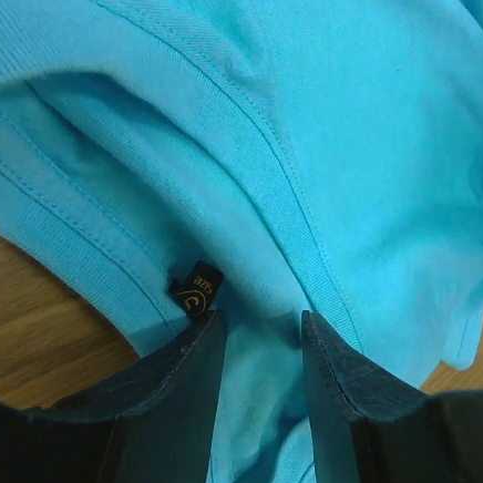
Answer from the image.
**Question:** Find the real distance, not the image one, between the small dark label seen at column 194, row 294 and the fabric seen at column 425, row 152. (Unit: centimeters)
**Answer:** about 12.8 centimetres

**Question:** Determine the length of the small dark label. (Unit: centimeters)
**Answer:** about 1.5 centimetres

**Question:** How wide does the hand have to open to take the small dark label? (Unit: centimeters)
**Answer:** about 1.1 centimetres

